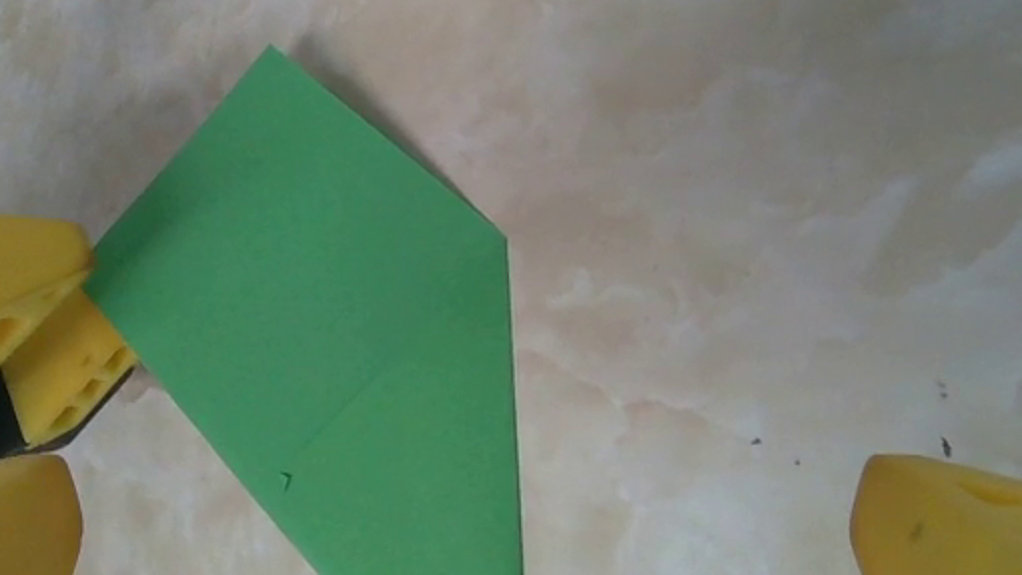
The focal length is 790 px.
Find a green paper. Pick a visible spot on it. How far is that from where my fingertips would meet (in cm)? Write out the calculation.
Where the fingertips would meet: at (468, 496), depth ≈ 9.3 cm
Green paper: at (299, 281), depth ≈ 21.9 cm
Ahead = object depth - fingertip depth = 21.9 - 9.3 = 12.6 cm
Right of the fingertips ≈ -4.6 cm
Down from the fingertips ≈ -1.2 cm
Distance = √(ahead² + right² + down²) = √(12.6² + (-4.6)² + (-1.2)²) = 13.5 cm
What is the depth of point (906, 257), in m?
0.141
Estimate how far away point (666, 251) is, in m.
0.171
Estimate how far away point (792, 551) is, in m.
0.145
